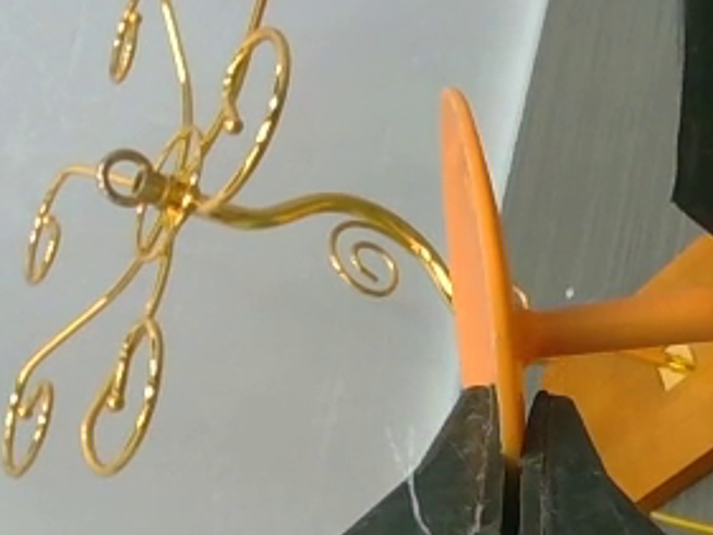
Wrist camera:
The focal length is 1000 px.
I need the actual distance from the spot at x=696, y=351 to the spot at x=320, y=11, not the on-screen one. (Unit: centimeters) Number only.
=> 38
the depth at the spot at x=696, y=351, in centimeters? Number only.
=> 53
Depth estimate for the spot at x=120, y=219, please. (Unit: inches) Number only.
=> 27
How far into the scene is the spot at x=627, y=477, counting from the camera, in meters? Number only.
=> 0.55
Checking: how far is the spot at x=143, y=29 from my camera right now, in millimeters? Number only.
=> 690
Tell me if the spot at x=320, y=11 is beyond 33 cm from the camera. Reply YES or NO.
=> YES
